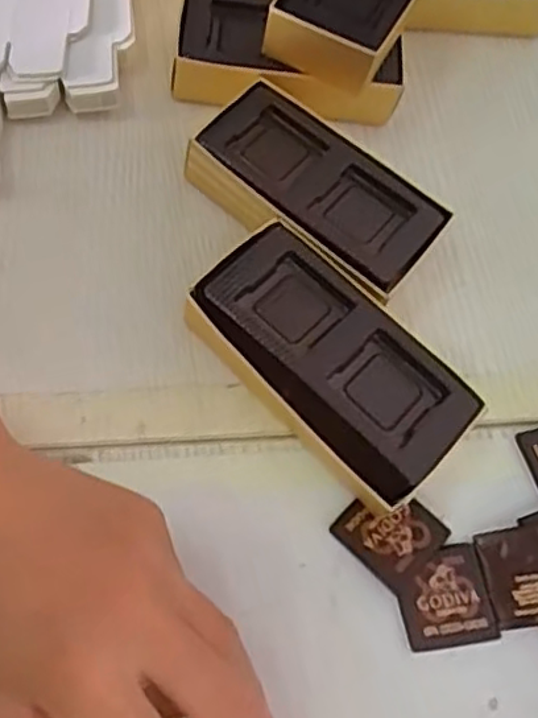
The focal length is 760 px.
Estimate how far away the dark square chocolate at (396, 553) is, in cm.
29.7
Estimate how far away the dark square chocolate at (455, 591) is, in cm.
28.8
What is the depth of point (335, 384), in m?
0.29
